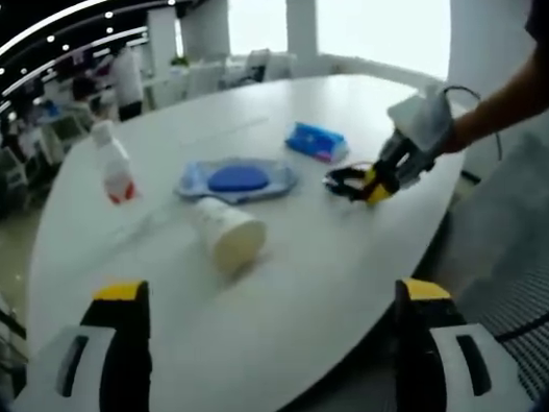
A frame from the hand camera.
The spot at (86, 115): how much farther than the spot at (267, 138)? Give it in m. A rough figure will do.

0.86 m

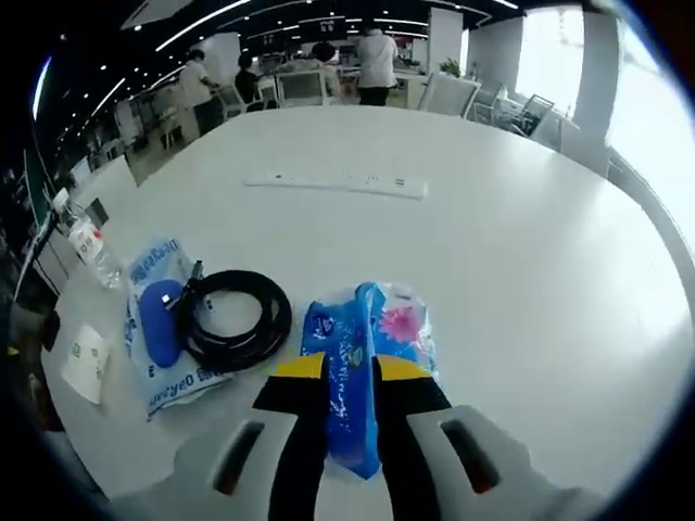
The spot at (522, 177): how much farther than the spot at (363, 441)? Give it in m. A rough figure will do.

0.28 m

